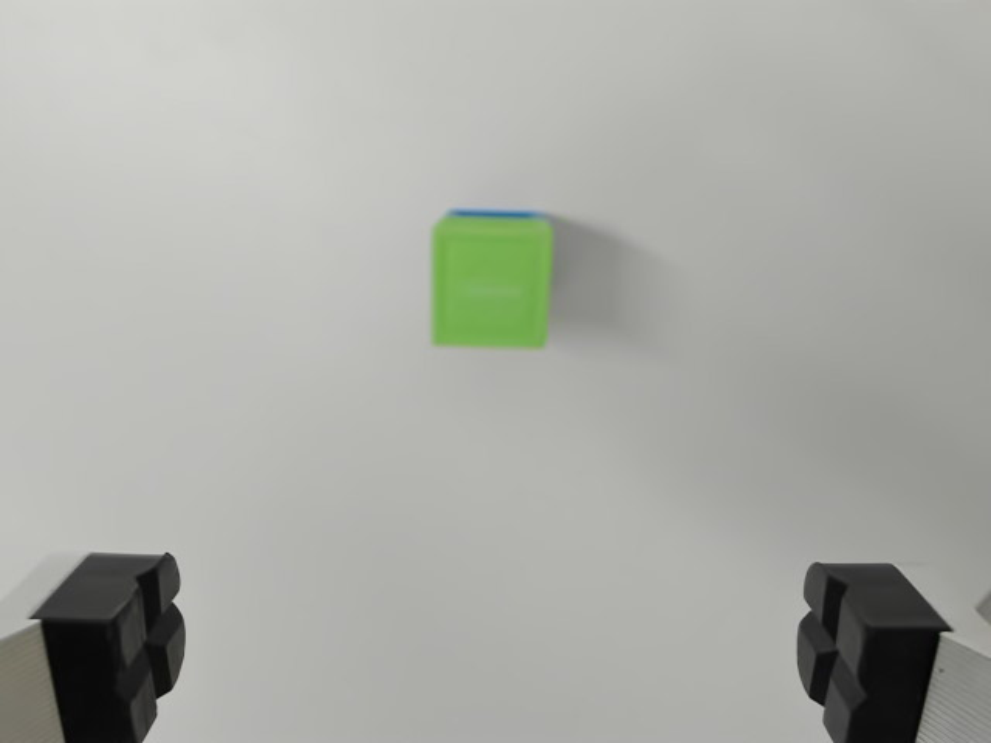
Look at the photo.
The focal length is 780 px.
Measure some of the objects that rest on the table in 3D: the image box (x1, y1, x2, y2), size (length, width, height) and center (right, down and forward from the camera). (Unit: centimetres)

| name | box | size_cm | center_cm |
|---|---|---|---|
| green cube | [434, 212, 553, 348] | [5.7, 5.3, 10.7] | [-0.1, -5.3, 40.6] |

